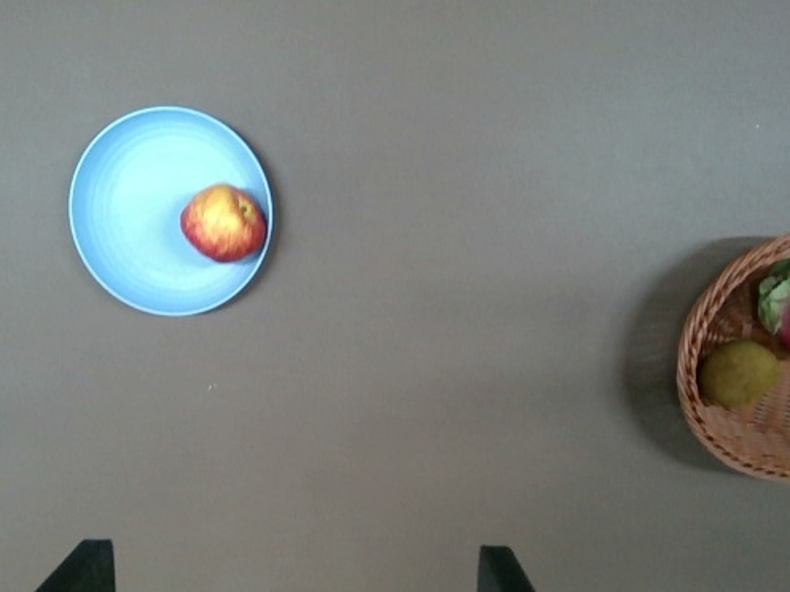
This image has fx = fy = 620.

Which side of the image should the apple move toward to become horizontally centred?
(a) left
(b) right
b
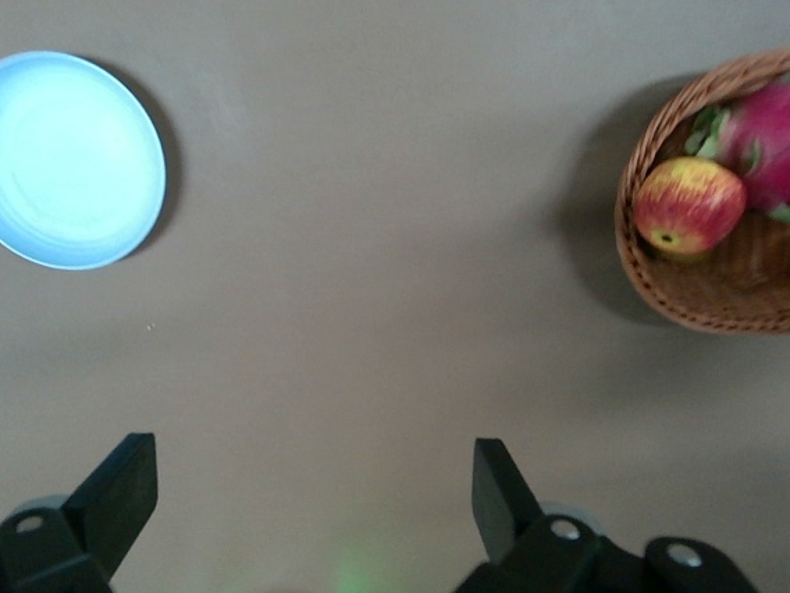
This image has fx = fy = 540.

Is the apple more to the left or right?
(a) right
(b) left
a
